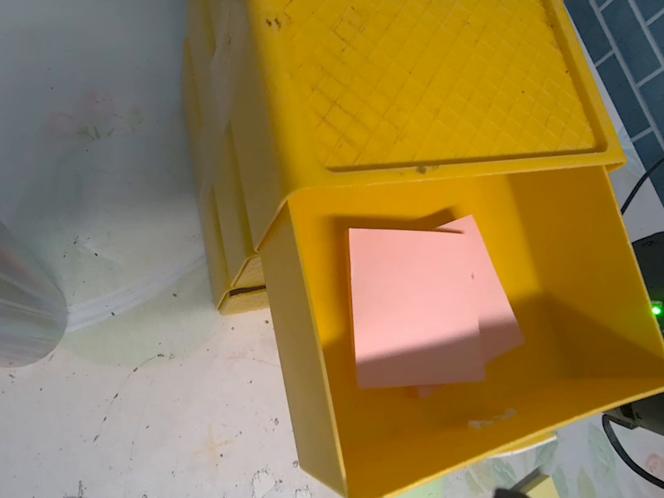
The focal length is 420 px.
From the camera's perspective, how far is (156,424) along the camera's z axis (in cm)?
30.9

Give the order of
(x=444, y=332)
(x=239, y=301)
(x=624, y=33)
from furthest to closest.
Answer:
(x=624, y=33)
(x=239, y=301)
(x=444, y=332)

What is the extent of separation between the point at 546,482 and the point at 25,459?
44.8cm

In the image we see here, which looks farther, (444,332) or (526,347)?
(526,347)

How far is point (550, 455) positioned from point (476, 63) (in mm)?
384

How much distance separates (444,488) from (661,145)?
58.3 centimetres

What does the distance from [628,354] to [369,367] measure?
5.55 inches

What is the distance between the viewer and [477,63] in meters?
0.219

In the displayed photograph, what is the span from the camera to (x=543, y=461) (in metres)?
0.434

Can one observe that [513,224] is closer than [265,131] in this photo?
No

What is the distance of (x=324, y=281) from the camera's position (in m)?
0.220

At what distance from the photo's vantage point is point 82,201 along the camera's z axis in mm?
337

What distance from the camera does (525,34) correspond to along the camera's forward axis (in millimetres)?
241

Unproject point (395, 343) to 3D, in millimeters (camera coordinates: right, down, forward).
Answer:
(31, 46, 216)

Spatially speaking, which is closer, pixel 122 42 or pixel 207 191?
pixel 207 191

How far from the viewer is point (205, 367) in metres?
0.335

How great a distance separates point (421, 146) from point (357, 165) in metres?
0.034

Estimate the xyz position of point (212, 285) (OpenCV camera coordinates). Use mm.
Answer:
(-105, 31, 353)

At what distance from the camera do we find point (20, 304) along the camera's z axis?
0.215m

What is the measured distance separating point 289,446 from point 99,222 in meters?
0.238

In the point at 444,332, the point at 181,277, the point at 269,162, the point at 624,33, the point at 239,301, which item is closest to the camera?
the point at 269,162

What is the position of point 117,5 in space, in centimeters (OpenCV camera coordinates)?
(-21.5, -22.4, 40.2)

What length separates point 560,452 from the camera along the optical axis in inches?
17.48
